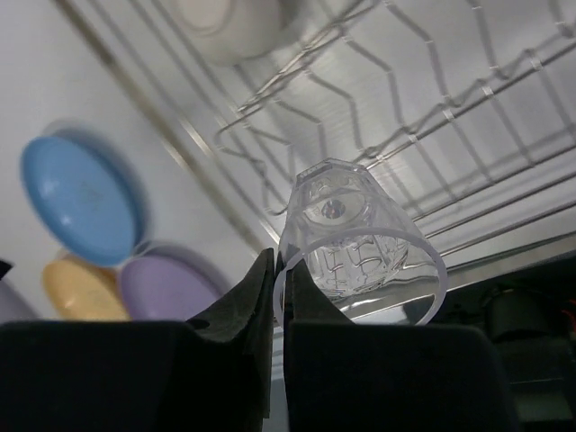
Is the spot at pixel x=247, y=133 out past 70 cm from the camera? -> No.
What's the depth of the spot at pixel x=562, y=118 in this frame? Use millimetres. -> Its depth is about 258 mm.
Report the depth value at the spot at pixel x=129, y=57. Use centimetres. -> 37.2 cm.
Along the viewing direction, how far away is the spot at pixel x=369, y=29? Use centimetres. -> Estimated at 27.8 cm.
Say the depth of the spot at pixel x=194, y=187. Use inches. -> Approximately 16.6 in.
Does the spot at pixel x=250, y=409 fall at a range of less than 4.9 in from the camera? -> Yes.
